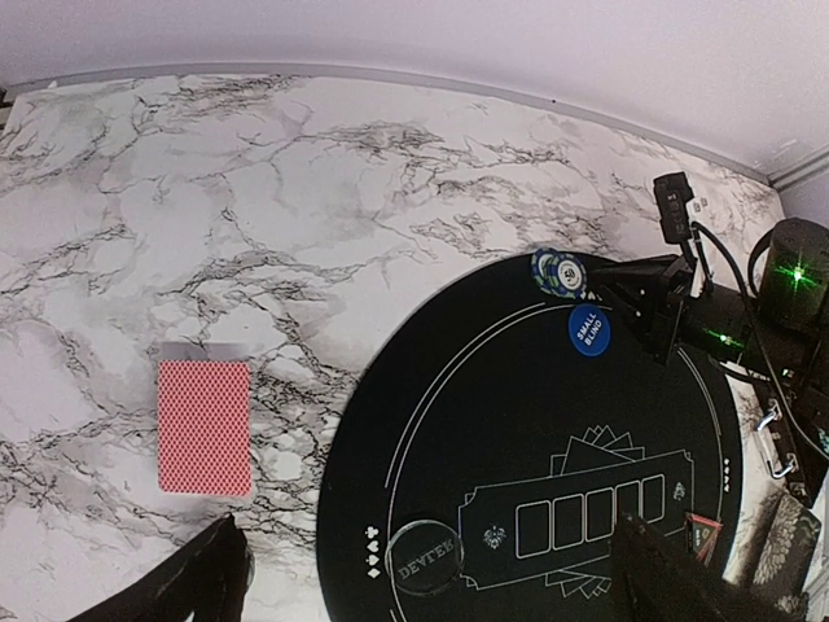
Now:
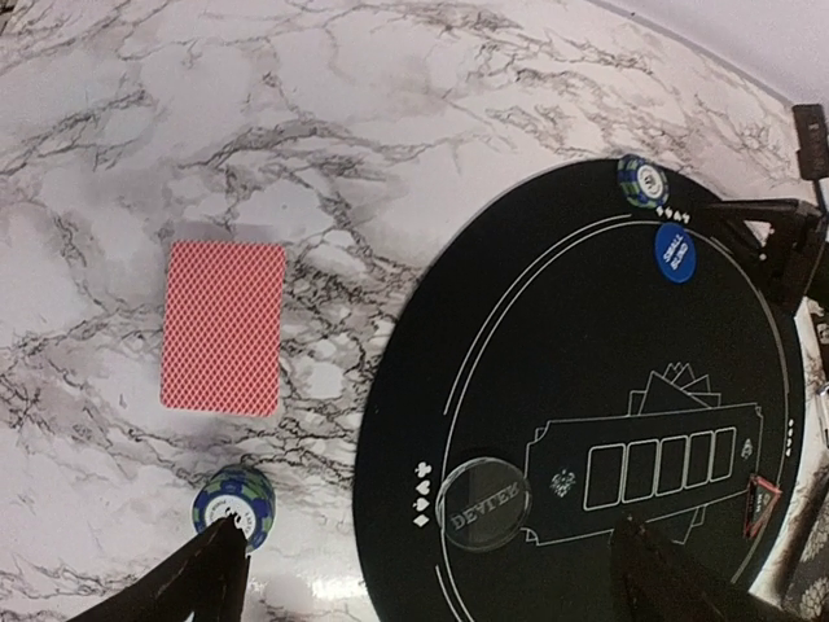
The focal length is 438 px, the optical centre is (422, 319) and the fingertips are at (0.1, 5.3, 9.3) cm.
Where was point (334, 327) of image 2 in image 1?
[292, 423]
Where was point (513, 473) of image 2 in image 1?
[448, 531]
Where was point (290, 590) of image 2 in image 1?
out of view
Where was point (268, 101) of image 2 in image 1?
[227, 234]
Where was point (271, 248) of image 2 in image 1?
[237, 365]
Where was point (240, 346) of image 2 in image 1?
[219, 440]
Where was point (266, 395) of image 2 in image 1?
[241, 480]
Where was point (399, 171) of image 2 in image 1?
[337, 291]
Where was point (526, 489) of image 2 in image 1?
[460, 544]
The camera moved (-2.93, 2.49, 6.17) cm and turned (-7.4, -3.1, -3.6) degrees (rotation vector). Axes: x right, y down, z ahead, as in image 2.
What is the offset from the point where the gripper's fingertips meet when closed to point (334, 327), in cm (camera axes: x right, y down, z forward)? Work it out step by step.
Same point in image 1: (292, 423)
Lens distortion: too large to triangulate
Depth by eye ≈ 24.3 cm
Right of the camera = (x − centre x) × depth / focal length = (334 − 422) × 24.3 / 438 = -4.9 cm
Down from the camera = (y − centre y) × depth / focal length = (327 − 319) × 24.3 / 438 = 0.4 cm
From the fingertips = (right, down, depth) − fingertips = (-4.9, 0.4, 24.3) − (0.1, 5.3, 9.3) = (-5.0, -4.9, 15.0) cm
Would the fingertips close on that exact spot? no
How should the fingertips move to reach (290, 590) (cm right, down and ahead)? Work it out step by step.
Same point in image 1: out of view, so can't triangulate
Depth by eye ≈ 22.3 cm
Right of the camera ≈ -8.0 cm
Down from the camera ≈ 16.4 cm
From the fingertips = (right, down, depth) − fingertips = (-8.0, 16.4, 22.3) − (0.1, 5.3, 9.3) = (-8.1, 11.1, 13.0) cm
Would the fingertips close on that exact spot? no
